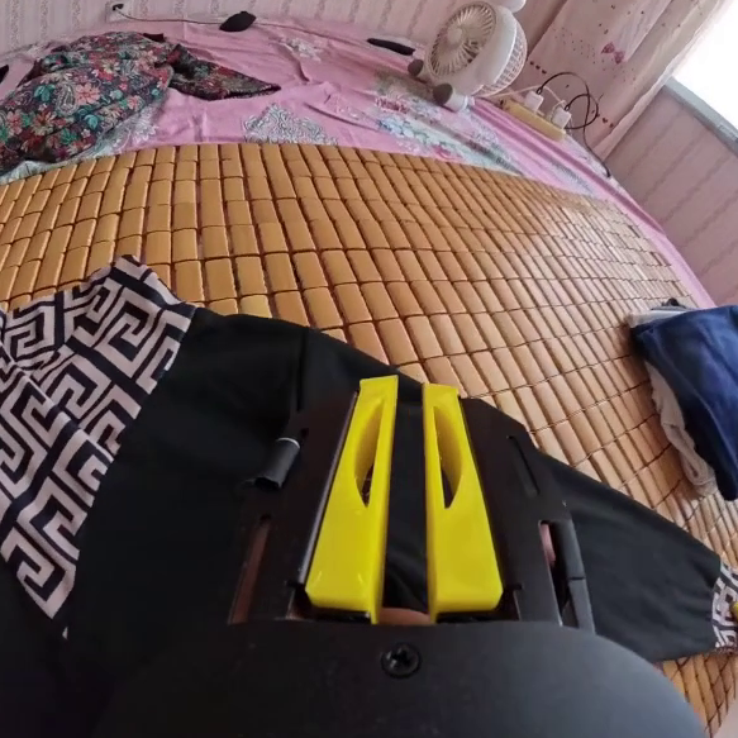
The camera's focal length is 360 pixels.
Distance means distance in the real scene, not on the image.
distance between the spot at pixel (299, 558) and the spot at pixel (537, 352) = 13.7 in.
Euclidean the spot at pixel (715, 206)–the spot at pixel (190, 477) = 71.8 in.
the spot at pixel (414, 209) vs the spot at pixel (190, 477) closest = The spot at pixel (190, 477).
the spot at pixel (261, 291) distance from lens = 11.6 in.
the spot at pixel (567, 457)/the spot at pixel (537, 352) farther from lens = The spot at pixel (537, 352).
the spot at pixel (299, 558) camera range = 2.6 in.
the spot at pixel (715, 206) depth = 36.0 in.
